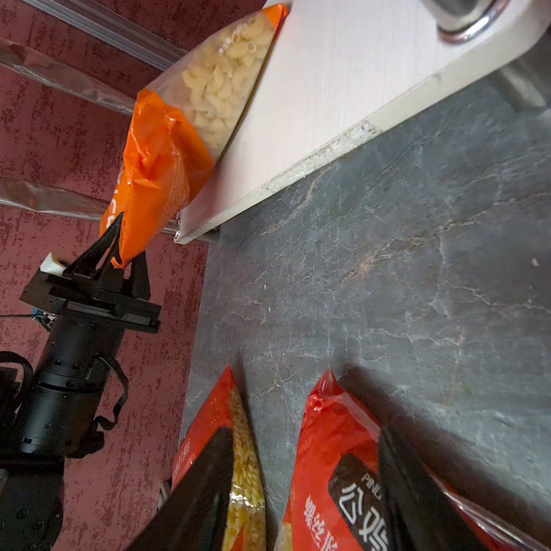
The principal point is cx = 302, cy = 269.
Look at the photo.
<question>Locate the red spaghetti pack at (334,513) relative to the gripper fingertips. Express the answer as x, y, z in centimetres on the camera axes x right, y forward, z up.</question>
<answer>(1.9, 6.6, -6.9)</answer>
